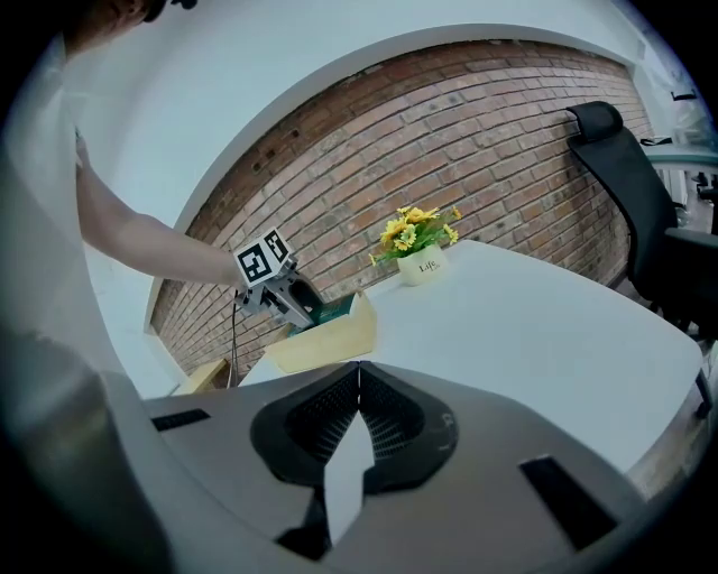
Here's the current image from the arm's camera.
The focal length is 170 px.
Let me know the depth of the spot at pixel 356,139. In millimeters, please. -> 456 mm
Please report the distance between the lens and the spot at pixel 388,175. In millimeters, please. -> 483 mm
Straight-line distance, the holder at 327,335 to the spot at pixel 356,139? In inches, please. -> 23.2 in
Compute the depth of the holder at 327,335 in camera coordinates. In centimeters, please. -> 28.0 cm
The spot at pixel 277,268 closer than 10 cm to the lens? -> no
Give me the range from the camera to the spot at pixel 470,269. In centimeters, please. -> 33.3 cm
